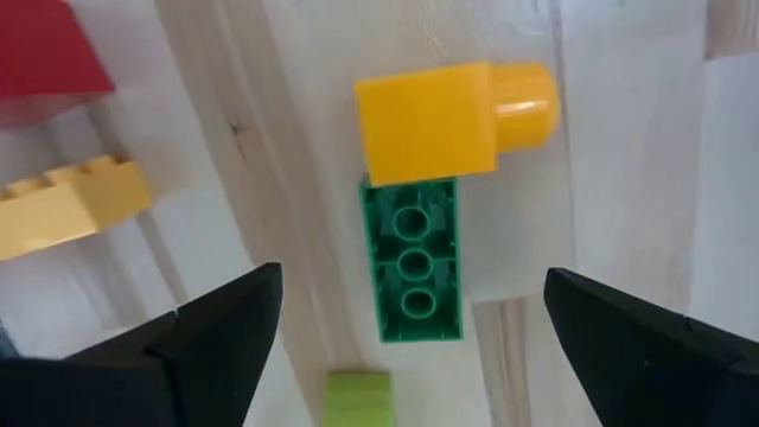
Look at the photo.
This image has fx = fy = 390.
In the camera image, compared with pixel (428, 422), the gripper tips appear higher.
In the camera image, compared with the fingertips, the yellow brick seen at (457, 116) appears higher.
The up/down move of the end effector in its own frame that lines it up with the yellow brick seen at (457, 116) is 43 mm up.
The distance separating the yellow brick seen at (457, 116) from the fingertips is 48 mm.
